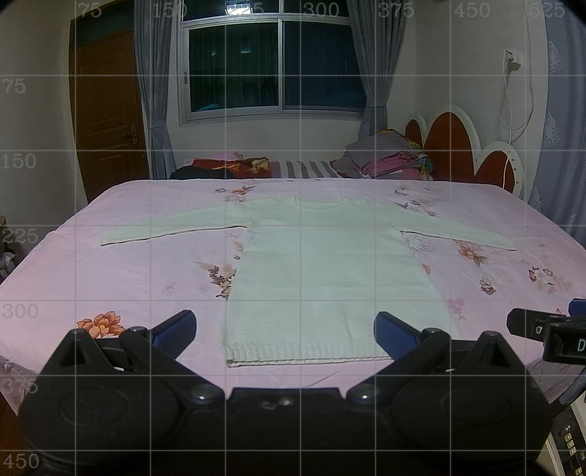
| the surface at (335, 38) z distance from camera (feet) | 6 |
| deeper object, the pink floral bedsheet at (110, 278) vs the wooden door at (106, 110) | wooden door |
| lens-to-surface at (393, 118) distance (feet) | 7 |
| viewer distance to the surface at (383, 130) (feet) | 7 |
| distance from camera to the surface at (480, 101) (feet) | 4 |
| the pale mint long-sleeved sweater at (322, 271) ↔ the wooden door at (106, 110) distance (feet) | 8 |
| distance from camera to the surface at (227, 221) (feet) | 2 |
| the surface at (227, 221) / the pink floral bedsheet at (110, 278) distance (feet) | 1 |
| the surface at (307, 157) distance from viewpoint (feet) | 7 |
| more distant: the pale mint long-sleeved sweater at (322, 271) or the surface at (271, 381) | pale mint long-sleeved sweater at (322, 271) |
